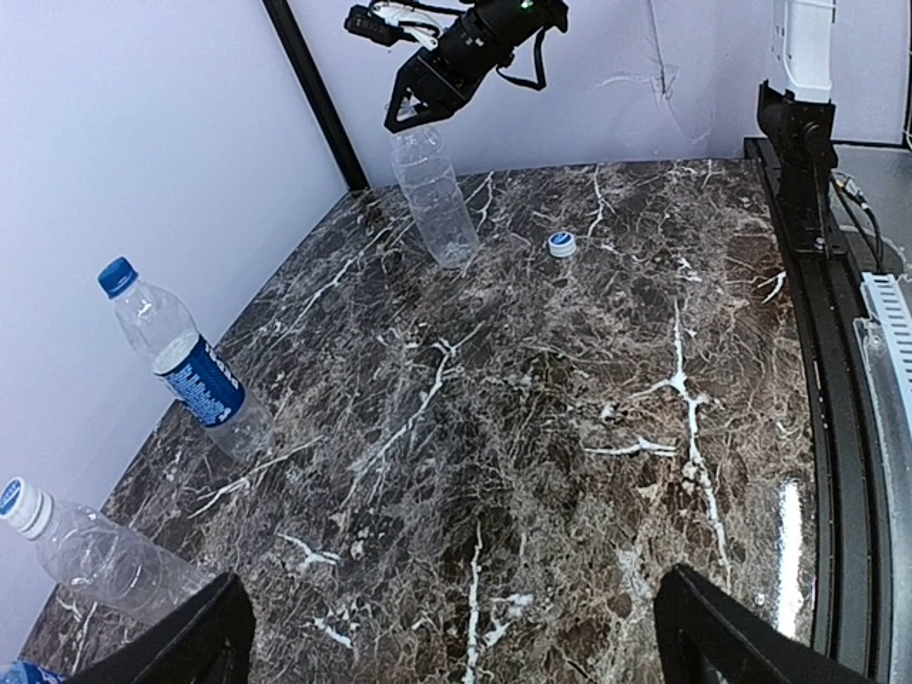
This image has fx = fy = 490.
[request] To centre the cap seen at x=118, y=274 in a zoomed-in view, which direction should the image itself be dragged, left or right?
[reply] Right.
[request] Which way, left or right, would I slide the gripper in a photo edit to move it away from the cap seen at x=118, y=274?
[reply] Right.
